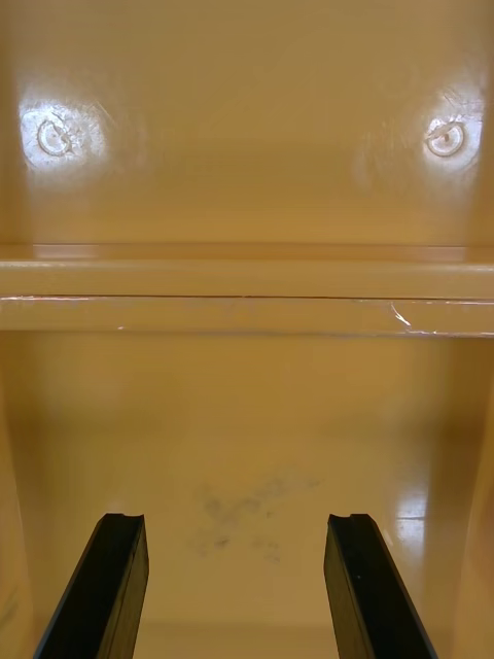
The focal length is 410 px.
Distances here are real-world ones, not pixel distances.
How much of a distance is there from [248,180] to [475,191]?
0.400 ft

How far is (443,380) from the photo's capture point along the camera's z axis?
24.1cm

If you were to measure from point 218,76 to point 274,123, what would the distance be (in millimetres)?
36

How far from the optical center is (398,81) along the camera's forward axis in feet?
0.670

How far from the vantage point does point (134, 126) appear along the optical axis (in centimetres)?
21.2

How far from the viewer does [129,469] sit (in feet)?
0.854

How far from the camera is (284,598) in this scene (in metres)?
0.280

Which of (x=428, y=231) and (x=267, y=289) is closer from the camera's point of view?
(x=267, y=289)

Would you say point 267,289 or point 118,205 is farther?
point 118,205

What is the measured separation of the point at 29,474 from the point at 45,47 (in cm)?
24.9

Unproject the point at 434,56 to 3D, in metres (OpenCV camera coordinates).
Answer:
(0.099, -0.137, 0.201)

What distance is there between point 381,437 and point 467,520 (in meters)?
0.086

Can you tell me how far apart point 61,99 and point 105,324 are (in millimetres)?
130

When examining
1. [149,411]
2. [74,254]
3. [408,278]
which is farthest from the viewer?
[149,411]

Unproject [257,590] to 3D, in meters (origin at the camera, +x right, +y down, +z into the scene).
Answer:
(0.014, 0.182, 0.280)

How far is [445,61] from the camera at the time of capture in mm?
202

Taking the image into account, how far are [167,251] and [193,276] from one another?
4.6 centimetres

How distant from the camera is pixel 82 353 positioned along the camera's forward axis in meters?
0.243

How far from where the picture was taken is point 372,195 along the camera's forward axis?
21.7cm

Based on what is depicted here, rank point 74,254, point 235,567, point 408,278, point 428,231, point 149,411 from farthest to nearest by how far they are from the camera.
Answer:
point 235,567, point 149,411, point 428,231, point 74,254, point 408,278

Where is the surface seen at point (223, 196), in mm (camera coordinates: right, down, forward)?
(-8, -72, 219)

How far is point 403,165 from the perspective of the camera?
0.700 feet

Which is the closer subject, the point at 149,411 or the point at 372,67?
the point at 372,67
